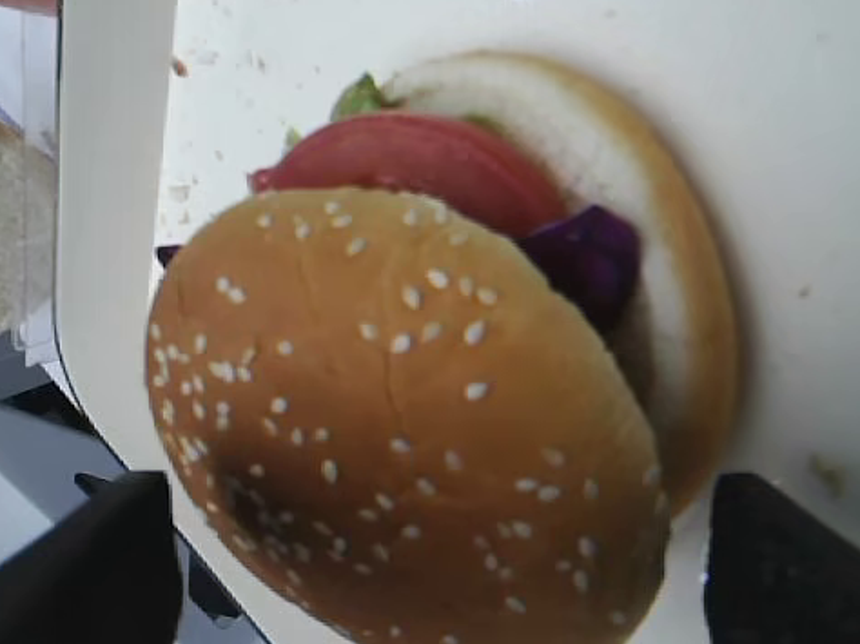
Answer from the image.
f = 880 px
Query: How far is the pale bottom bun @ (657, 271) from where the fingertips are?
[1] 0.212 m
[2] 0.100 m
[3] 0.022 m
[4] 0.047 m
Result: [4] 0.047 m
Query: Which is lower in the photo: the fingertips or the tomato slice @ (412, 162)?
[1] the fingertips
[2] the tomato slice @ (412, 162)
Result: [1] the fingertips
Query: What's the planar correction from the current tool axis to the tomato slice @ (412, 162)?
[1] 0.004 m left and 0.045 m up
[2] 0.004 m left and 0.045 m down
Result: [1] 0.004 m left and 0.045 m up
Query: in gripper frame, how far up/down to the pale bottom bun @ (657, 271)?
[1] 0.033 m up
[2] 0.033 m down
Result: [1] 0.033 m up
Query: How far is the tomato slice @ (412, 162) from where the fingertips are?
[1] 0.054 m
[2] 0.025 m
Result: [1] 0.054 m
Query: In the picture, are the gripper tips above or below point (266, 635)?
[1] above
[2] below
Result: [1] above
